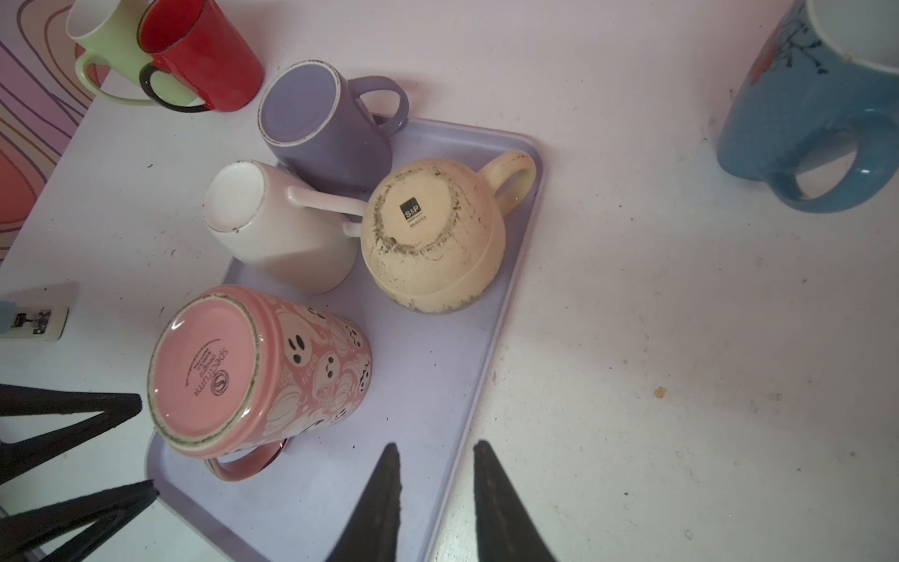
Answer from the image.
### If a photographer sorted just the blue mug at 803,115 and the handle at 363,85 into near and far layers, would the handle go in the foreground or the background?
the background

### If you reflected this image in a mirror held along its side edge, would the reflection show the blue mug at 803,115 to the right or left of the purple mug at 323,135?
left

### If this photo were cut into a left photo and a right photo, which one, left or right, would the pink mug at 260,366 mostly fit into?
left

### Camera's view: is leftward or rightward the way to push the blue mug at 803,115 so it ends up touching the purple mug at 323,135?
leftward

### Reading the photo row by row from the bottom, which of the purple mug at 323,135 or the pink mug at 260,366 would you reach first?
the pink mug

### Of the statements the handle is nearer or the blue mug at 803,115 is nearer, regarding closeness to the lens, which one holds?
the blue mug is nearer

